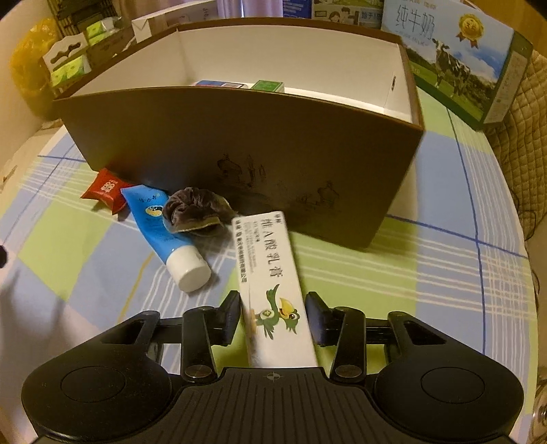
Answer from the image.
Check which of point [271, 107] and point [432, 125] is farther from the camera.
point [432, 125]

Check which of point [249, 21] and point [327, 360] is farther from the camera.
point [249, 21]

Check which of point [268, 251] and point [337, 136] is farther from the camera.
point [268, 251]

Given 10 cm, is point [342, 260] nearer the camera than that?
no

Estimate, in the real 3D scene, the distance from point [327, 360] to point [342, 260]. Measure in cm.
8.4 cm

